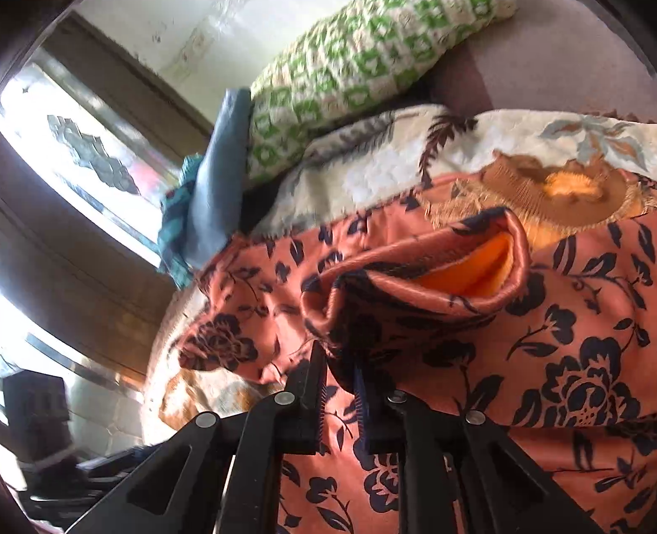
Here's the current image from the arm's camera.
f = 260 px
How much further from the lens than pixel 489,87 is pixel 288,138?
roughly 129 millimetres

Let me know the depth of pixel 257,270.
roughly 286 millimetres

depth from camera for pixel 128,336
roughly 712 millimetres

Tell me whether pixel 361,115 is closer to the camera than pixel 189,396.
no

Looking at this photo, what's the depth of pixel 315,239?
roughly 276 millimetres

